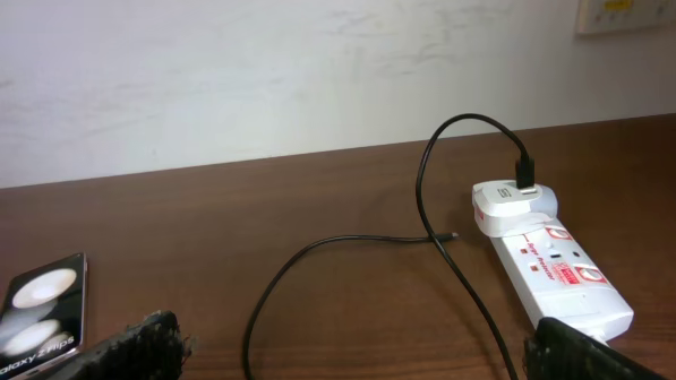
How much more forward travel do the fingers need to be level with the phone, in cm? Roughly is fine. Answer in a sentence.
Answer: It's 21 cm.
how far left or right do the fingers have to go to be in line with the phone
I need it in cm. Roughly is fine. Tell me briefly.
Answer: Close to 31 cm to the left.
